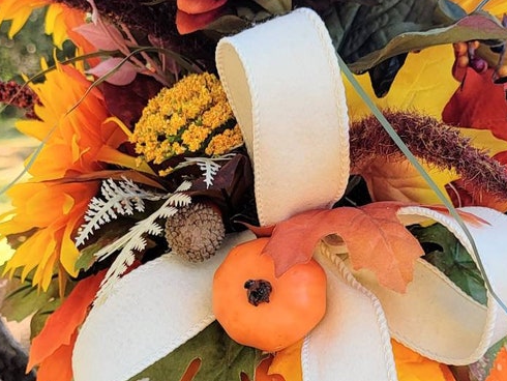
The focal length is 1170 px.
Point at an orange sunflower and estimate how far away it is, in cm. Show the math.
Location: (61, 174)
Edge pixels: (32, 281), (87, 78)
Apparent size = sqrt((87 - 32)**2 + (281 - 78)**2) = 210 px
True size ~ 11.7 cm
Depth = focal length * true size / apparent size = 1170 * 11.7 / 210 = 65.2 cm
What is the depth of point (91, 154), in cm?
65.4
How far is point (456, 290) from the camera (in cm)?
60.9
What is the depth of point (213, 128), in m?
0.605
